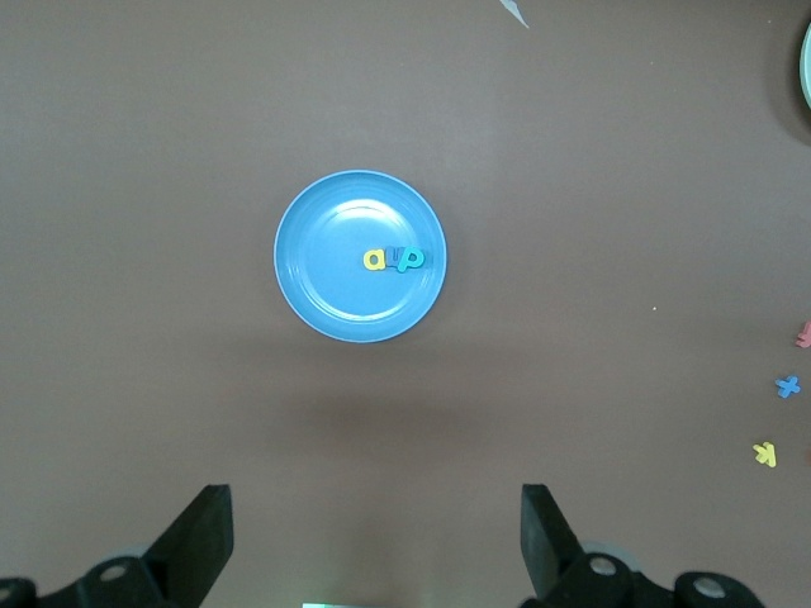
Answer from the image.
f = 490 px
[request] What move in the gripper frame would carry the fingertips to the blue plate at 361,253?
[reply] left by 4.7 centimeters / up by 9.1 centimeters / forward by 42.5 centimeters
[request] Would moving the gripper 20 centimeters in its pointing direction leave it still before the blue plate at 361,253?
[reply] yes
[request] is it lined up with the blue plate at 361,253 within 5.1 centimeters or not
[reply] no
